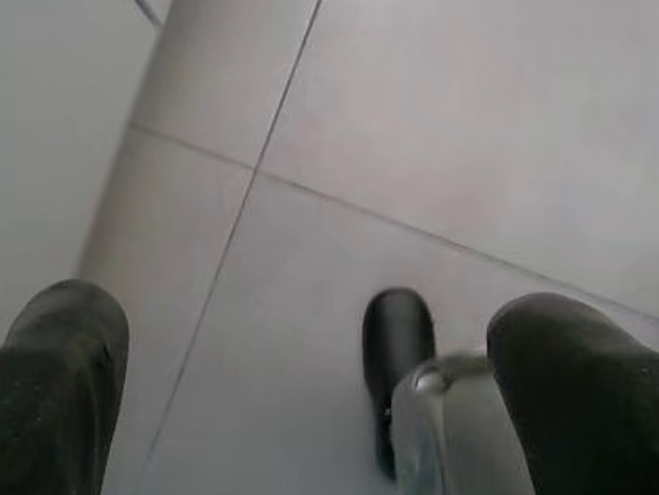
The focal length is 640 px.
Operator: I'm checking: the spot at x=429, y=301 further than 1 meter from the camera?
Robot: no
